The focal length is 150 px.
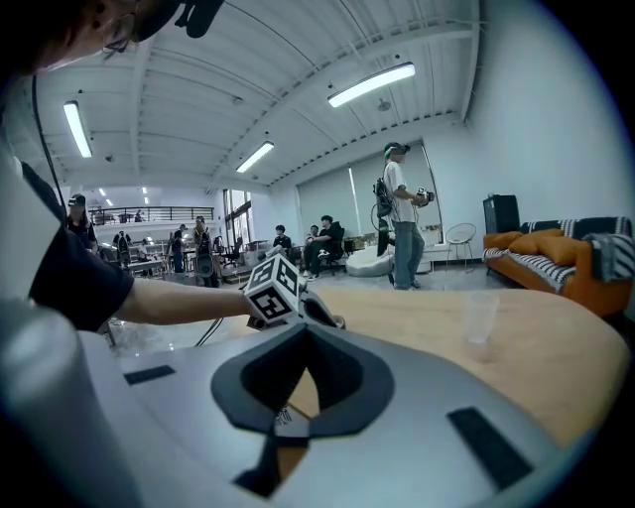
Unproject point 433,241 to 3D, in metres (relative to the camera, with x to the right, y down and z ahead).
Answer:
(1.800, -0.180, 1.840)

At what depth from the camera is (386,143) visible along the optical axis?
2.483 metres

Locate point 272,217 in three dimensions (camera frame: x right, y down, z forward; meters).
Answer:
(-1.272, -1.194, 4.788)

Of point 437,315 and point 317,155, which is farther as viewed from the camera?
point 317,155

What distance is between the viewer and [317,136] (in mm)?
2560

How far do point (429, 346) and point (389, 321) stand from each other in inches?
4.56

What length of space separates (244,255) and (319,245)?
115.64 inches

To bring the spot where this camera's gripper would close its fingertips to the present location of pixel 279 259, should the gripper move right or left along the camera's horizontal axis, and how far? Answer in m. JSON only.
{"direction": "left", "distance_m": 0.044}

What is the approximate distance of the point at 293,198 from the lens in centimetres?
418.1

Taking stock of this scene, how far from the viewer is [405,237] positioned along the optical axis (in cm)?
134.8

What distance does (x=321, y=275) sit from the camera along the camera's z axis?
304.4 cm

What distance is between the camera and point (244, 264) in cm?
481.8

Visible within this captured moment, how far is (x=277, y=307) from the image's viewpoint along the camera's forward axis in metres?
0.211

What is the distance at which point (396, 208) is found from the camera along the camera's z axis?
4.449 ft

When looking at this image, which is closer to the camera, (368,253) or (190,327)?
(190,327)

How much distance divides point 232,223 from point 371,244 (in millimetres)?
4744

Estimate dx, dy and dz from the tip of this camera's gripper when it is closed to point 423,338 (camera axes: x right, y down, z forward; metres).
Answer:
(0.222, 0.110, 0.117)

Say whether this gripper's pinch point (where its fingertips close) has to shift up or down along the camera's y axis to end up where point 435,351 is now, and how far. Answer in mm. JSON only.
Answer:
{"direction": "down", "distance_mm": 113}

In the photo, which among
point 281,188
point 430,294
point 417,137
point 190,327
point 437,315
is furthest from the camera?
point 281,188

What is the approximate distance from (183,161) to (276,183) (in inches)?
106.75

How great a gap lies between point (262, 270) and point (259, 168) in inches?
161.95

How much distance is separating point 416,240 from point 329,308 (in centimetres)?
149.6

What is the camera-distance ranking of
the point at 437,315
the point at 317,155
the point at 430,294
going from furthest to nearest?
the point at 317,155 > the point at 430,294 > the point at 437,315

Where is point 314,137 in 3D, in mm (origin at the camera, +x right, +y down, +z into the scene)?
(66, -2363, 2584)

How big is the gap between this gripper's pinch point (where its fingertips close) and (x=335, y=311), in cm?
34.9

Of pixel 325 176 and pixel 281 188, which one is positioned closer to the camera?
pixel 325 176

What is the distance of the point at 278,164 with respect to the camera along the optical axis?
3.440m
